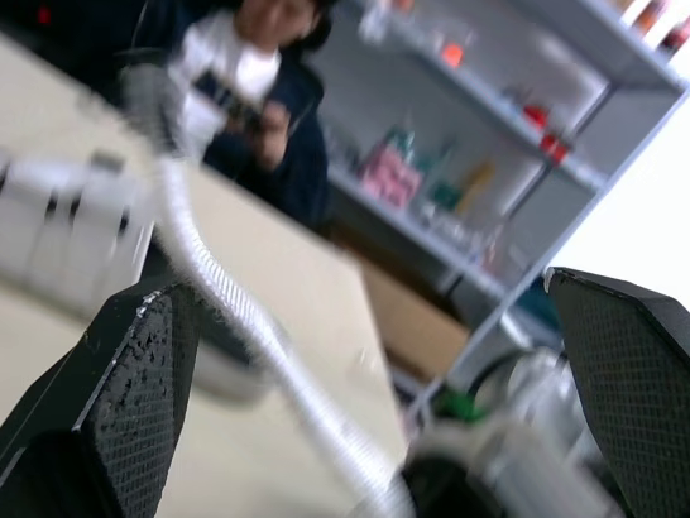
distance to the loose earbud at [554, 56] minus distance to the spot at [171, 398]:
Not found
